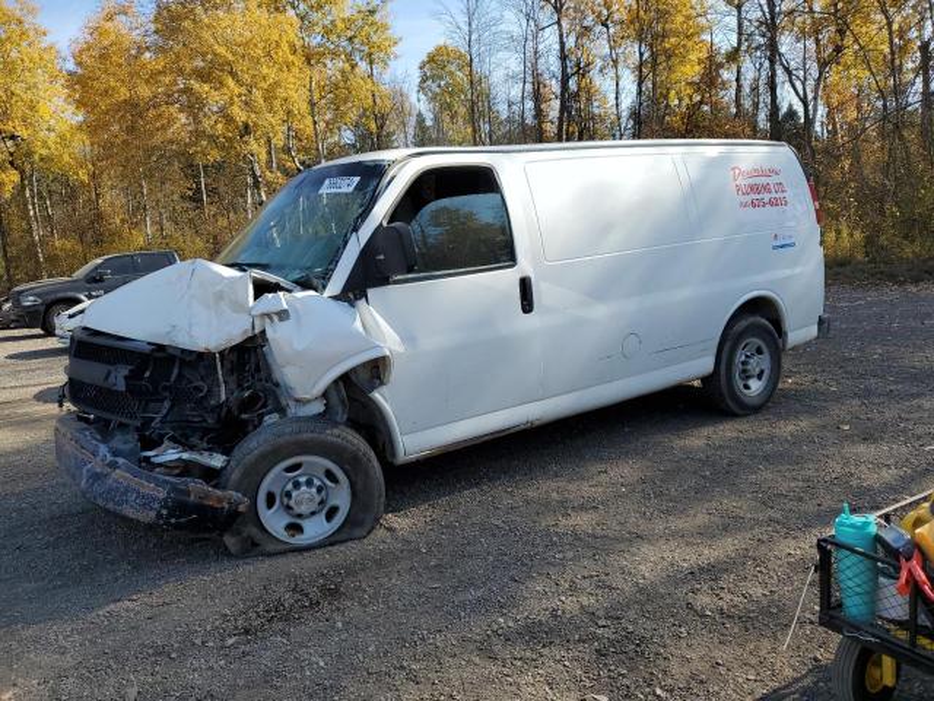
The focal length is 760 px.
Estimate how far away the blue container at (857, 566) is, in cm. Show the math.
Endpoints: (848, 504), (847, 618)
True span: about 37.7 cm
Span in pixels = sqrt((848 - 847)^2 + (618 - 504)^2) = 114 px
Distance = focal length * true span / span in pixels = 760 * 37.7 / 114 = 251.3 cm
